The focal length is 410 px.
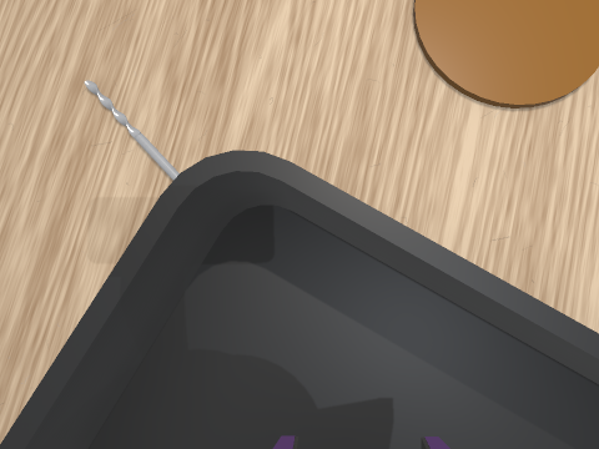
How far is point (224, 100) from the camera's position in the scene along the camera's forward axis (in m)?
0.194

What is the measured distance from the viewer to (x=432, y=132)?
18.6 centimetres

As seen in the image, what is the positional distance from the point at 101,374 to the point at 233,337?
5.1 centimetres

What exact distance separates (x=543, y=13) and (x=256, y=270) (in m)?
0.180

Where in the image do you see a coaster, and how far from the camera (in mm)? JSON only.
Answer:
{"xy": [514, 46], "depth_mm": 186}

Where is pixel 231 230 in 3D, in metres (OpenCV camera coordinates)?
(-0.030, 0.002, 0.182)

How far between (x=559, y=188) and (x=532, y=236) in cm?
2.6

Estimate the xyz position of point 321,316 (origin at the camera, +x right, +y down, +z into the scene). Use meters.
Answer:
(0.009, 0.039, 0.174)

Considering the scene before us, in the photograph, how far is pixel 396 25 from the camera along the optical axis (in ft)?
0.639

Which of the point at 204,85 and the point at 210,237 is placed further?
the point at 204,85

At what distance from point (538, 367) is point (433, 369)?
0.145 feet

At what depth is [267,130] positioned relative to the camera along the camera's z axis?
191 millimetres

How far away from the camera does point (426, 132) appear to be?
186mm

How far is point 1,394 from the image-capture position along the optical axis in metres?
0.180

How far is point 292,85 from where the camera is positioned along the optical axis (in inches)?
7.61

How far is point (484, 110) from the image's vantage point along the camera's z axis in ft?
0.612
